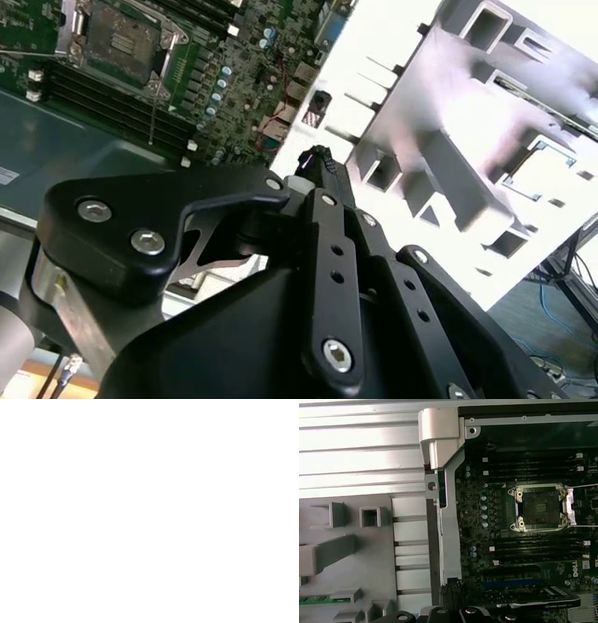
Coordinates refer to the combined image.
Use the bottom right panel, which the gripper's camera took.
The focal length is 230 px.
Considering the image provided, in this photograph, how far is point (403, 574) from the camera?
37.8 cm

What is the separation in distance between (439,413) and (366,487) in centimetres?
21.2

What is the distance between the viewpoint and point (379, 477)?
376 mm

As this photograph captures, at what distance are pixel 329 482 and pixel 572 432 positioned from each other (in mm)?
360

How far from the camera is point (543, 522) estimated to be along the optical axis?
14.66 inches

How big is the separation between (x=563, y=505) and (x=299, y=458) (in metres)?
0.43

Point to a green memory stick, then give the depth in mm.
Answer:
(309, 600), 346 mm

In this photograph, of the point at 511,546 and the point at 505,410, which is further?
the point at 511,546

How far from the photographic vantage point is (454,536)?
0.21 metres

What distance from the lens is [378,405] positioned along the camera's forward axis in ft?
1.23

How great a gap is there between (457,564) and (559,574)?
24.0 centimetres

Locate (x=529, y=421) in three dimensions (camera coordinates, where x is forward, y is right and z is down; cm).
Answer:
(21.9, 7.6, -8.5)

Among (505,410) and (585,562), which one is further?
(585,562)

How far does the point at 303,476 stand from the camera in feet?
1.21

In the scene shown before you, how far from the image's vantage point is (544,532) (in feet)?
1.22

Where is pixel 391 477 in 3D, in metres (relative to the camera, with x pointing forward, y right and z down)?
(0.377, -0.095, -0.054)

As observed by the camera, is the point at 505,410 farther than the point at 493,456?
No

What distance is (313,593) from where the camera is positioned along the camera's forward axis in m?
0.36
